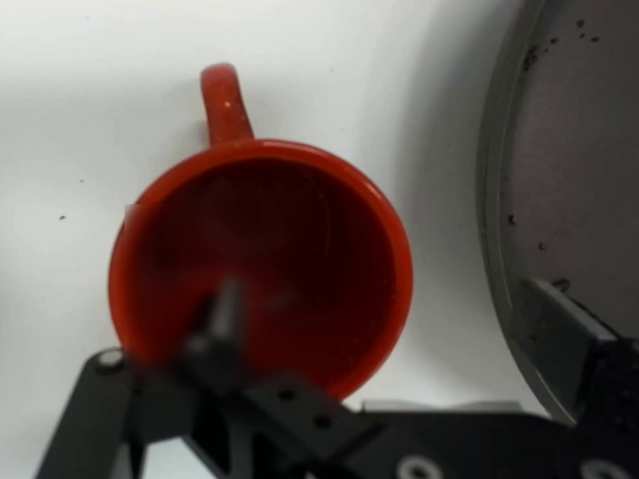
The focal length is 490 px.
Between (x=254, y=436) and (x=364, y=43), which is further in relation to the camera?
(x=364, y=43)

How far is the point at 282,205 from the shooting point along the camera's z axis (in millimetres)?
219

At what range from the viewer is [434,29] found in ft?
0.72

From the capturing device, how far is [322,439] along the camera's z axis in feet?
0.27

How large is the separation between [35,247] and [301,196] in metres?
0.12

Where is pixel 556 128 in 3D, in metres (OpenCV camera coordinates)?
(0.108, -0.051, 0.232)

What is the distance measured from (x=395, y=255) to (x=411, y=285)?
0.036 ft

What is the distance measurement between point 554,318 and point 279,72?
0.474ft

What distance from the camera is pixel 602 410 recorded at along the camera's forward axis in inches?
3.63

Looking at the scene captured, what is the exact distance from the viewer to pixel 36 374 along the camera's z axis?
0.23m

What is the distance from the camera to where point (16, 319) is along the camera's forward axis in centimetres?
21.7

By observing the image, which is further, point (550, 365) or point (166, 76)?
point (166, 76)

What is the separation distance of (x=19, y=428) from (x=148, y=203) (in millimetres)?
172

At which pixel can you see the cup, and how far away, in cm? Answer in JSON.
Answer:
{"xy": [272, 199], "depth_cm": 21.8}

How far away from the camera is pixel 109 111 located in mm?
204

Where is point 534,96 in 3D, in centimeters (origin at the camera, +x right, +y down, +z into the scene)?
(9.5, -6.4, 22.6)

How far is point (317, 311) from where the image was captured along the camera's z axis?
205 mm

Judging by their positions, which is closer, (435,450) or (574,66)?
(435,450)
